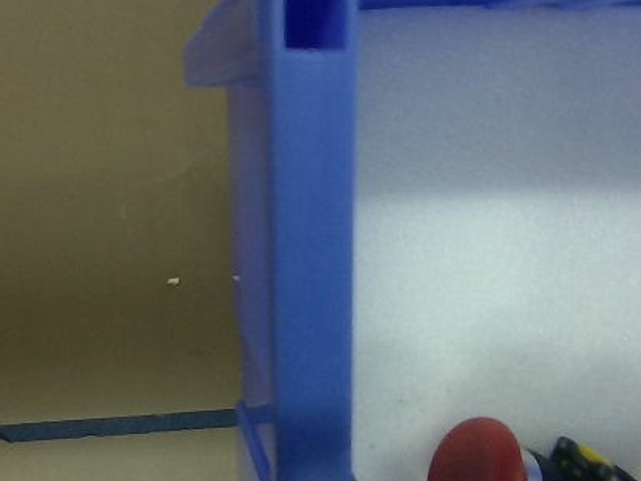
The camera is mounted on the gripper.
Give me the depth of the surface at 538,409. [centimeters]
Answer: 30.8 centimeters
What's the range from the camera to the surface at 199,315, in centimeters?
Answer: 35.1 centimeters
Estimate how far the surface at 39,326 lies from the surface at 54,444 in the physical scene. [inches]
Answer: 2.5 inches
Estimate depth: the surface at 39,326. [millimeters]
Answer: 338 millimeters
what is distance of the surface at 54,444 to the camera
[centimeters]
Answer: 35.4 centimeters
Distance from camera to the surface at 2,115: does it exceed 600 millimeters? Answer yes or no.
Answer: No
